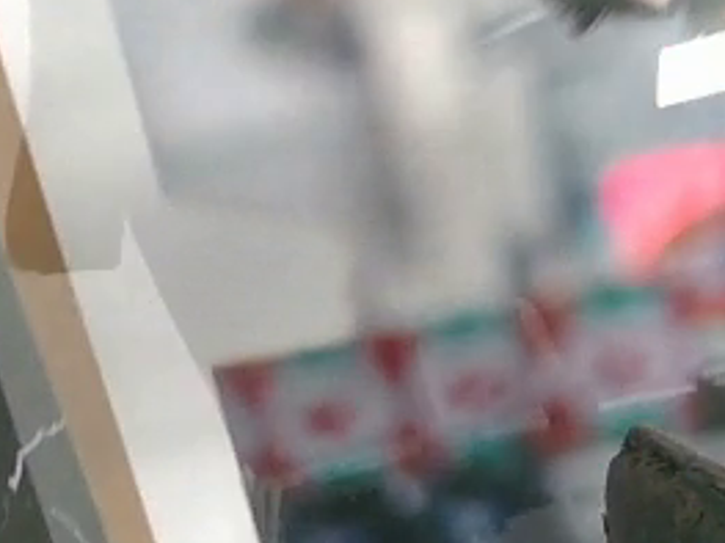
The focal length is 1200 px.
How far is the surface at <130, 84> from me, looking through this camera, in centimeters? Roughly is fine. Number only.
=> 16
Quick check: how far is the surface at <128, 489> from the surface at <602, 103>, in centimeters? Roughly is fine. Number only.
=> 9
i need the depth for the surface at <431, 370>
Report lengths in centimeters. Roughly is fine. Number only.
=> 18
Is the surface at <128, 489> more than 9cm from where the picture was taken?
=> Yes
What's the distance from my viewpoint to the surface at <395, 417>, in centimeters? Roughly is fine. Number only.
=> 18
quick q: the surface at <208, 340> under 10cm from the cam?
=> No
